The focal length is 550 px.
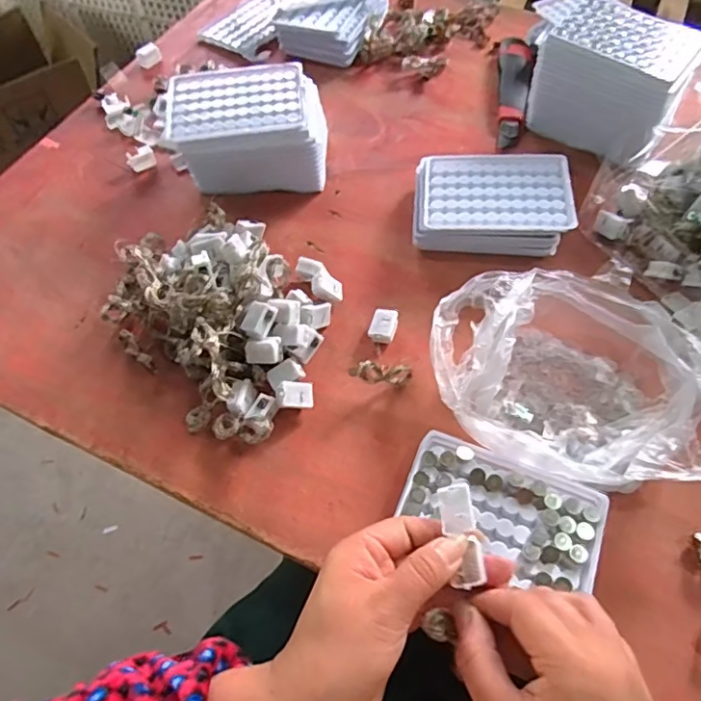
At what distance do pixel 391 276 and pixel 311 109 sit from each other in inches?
7.83

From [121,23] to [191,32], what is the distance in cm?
62.9

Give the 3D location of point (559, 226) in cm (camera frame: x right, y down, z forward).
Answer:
(18.1, -10.6, 47.2)

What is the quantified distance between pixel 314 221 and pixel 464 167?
0.497ft

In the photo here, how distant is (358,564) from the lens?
29.9cm

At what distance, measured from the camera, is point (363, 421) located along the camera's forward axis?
16.89 inches

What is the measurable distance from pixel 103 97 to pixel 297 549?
55.3 centimetres

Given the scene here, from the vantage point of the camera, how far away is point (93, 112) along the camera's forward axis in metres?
0.63

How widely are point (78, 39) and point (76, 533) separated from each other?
3.074 ft

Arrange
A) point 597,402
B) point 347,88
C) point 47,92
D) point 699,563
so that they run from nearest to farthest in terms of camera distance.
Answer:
point 699,563, point 597,402, point 347,88, point 47,92

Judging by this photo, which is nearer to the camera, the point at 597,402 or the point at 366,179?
the point at 597,402

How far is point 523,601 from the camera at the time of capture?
28.0cm

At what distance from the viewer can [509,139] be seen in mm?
590

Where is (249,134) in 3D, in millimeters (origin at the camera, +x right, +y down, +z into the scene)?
(-92, -198, 512)

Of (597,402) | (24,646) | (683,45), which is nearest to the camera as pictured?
(597,402)

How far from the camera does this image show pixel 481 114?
0.61 m

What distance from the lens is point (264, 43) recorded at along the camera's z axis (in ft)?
2.26

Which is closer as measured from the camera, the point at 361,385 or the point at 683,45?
the point at 361,385

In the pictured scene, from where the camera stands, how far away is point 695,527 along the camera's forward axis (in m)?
0.38

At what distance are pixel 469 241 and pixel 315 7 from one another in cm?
38.3

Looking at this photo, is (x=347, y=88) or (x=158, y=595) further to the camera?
(x=158, y=595)

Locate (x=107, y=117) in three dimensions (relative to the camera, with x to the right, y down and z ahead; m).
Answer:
(-0.270, -0.258, 0.627)

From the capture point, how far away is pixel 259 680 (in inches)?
11.04
